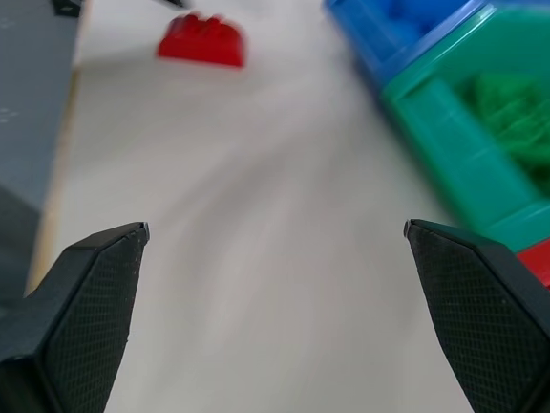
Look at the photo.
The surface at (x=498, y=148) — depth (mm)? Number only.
174

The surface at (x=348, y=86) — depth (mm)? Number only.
273

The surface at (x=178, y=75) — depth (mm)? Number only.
250

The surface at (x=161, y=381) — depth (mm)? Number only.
130

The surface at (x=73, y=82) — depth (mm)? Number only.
227

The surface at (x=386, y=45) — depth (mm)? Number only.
232

